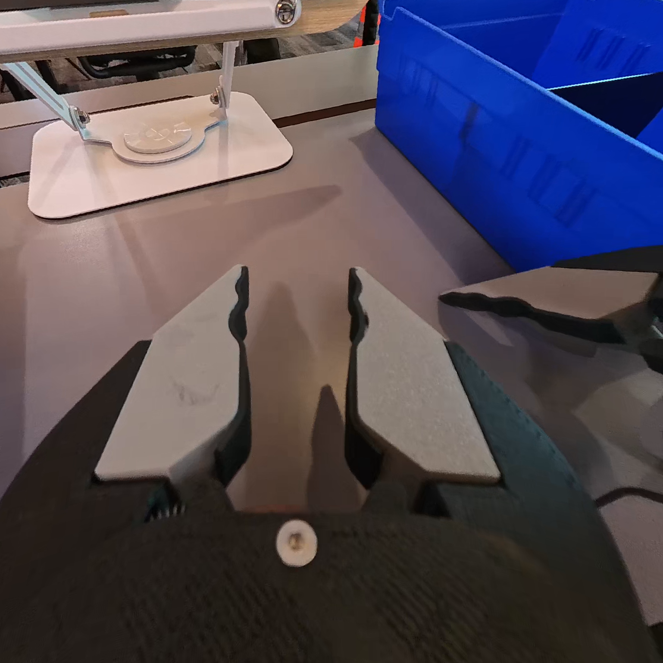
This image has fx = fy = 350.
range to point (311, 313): 8.6 in
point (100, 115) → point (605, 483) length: 19.3 in
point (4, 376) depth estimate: 7.0 in
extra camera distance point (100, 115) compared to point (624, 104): 1.9 in
